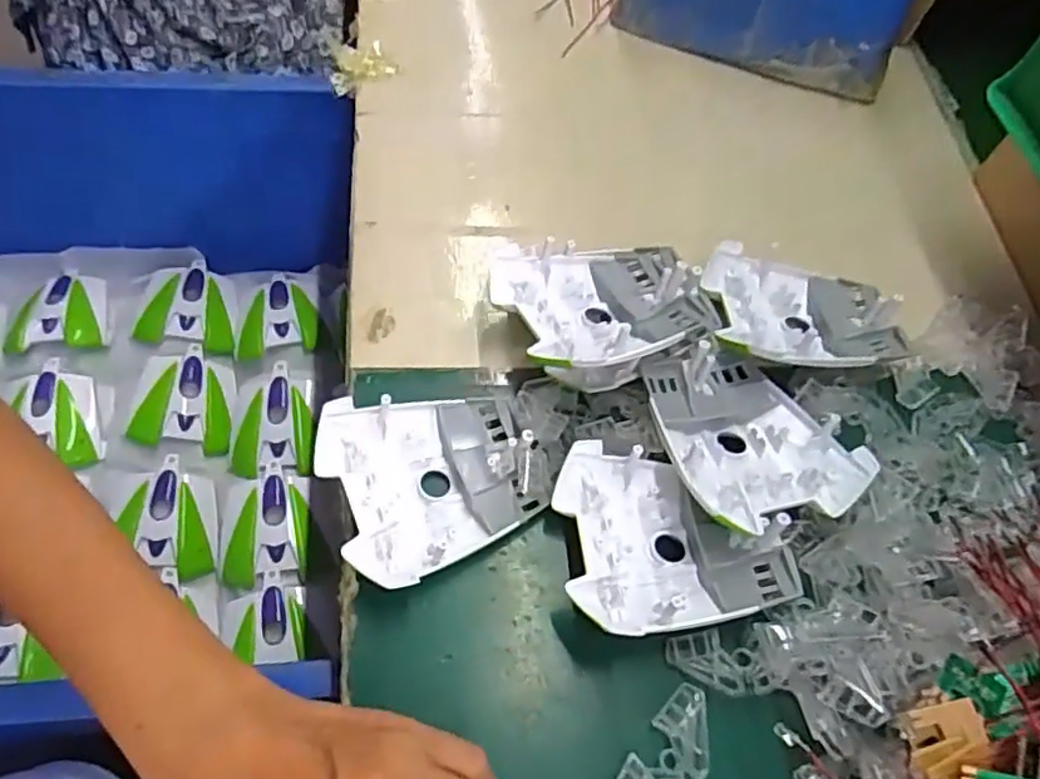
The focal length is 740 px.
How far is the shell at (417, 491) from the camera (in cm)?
38.1
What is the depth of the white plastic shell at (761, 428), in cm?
38.7
